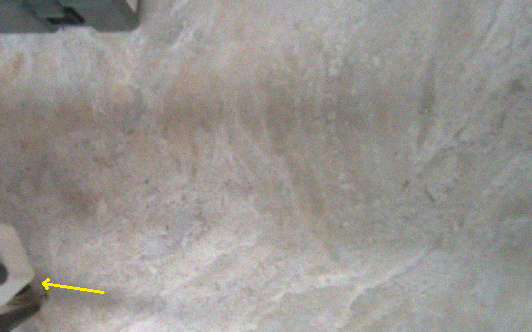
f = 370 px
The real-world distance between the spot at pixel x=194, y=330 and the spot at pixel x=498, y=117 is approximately 8.1 in.
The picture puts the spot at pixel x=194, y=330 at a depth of 9.1 in.
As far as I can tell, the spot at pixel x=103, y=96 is 10.4 in from the camera.
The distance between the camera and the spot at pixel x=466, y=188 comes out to 9.2 in.
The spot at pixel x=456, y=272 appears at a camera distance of 8.9 in.
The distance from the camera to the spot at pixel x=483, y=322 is 8.7 in.
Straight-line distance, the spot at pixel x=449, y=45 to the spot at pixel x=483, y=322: 5.6 in.
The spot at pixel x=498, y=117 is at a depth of 9.4 in.
